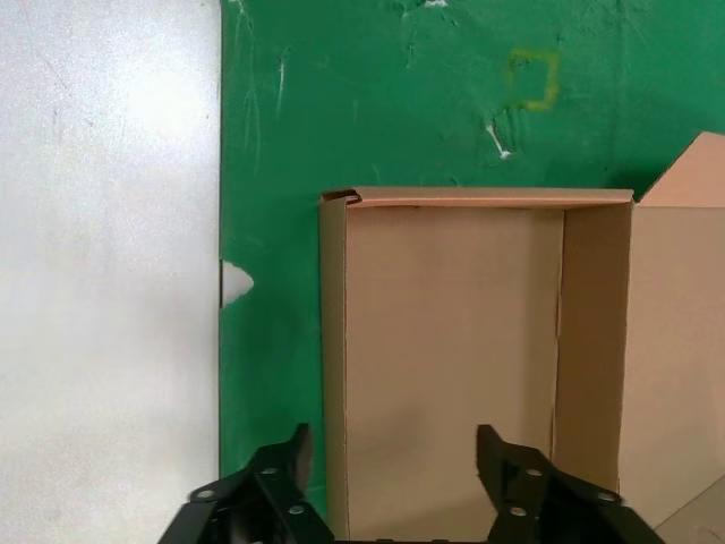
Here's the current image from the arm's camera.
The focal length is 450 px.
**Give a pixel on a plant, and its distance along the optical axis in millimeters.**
I can't answer that: there isn't a plant in the photo.

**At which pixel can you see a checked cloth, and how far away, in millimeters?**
I don't see any checked cloth in this image.

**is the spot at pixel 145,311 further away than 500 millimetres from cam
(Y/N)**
N

